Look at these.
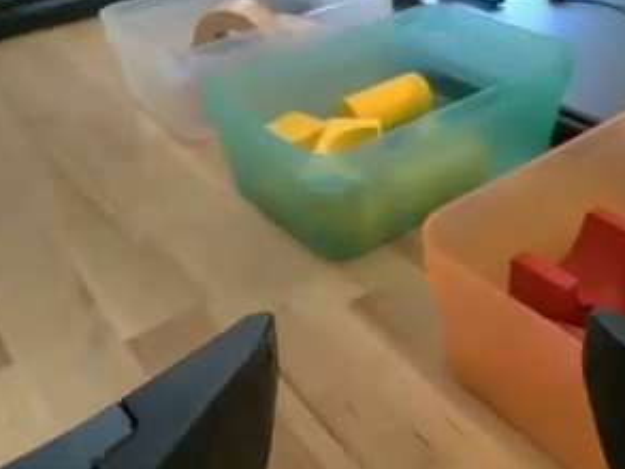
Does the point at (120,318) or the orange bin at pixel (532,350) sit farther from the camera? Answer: The point at (120,318) is more distant.
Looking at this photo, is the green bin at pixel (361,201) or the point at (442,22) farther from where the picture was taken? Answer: The point at (442,22), by depth.
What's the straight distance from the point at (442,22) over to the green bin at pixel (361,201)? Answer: Roughly 193 mm in a straight line.
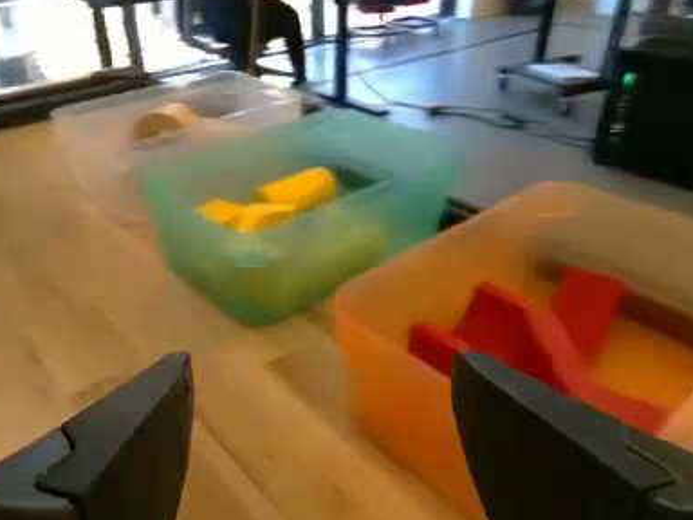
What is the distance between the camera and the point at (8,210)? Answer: 458 mm from the camera.
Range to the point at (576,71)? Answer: It's roughly 3496 mm from the lens.
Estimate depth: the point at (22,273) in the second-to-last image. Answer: It's about 373 mm away.
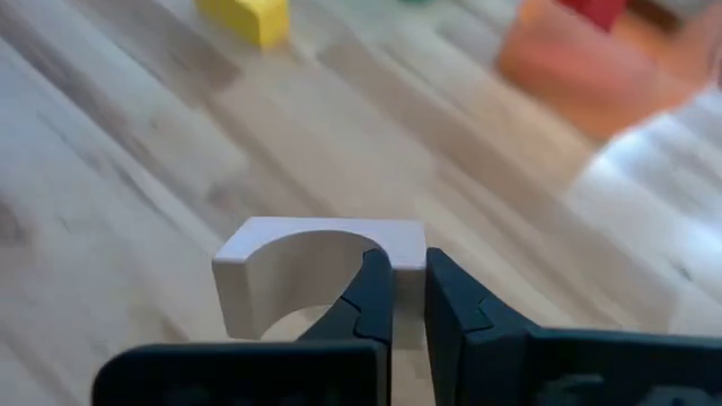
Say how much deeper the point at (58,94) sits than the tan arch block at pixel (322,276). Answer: I'd say 96 mm.
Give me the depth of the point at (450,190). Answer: Somewhere near 242 mm.
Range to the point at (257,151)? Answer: Somewhere near 226 mm.
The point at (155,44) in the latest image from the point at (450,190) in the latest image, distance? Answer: Roughly 220 mm in a straight line.
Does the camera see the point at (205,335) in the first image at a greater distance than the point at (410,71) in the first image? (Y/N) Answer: N
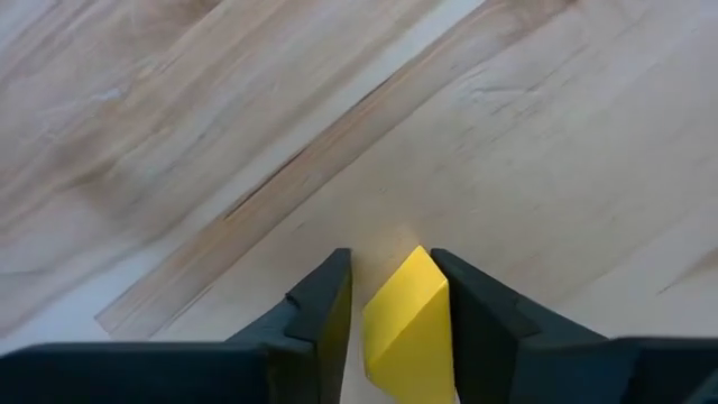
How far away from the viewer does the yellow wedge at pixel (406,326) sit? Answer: 82 mm, roughly.
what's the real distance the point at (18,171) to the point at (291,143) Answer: ~77 mm
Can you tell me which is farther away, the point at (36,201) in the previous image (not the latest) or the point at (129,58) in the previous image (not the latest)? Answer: I think the point at (129,58) in the previous image (not the latest).
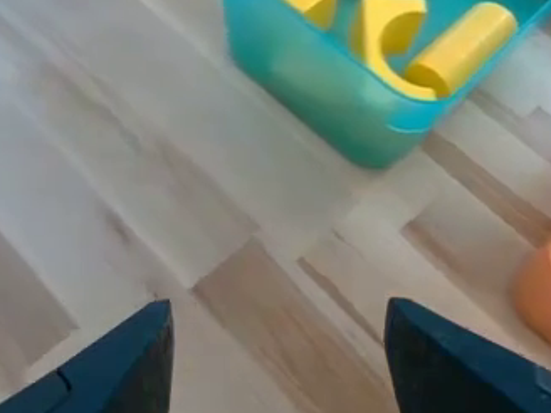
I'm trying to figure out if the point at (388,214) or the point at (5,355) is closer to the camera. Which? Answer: The point at (5,355) sits closer.
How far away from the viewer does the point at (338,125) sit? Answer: 256 mm, roughly.
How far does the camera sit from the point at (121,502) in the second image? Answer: Around 66 mm.
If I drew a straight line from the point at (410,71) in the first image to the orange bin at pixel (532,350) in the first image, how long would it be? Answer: 304 mm or so.
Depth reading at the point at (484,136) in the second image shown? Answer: Roughly 3044 mm from the viewpoint.
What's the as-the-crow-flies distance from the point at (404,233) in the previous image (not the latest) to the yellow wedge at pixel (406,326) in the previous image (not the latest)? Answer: Best guess: 31 mm.
